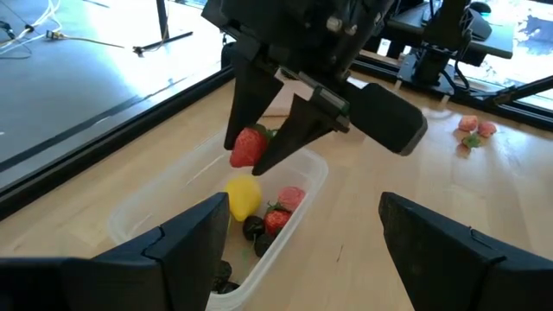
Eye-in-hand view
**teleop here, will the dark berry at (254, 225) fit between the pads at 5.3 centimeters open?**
yes

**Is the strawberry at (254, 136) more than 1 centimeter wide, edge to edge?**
yes

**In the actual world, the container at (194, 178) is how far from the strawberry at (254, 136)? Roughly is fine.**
approximately 9 centimeters

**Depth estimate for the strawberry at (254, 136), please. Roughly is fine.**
approximately 22 centimeters

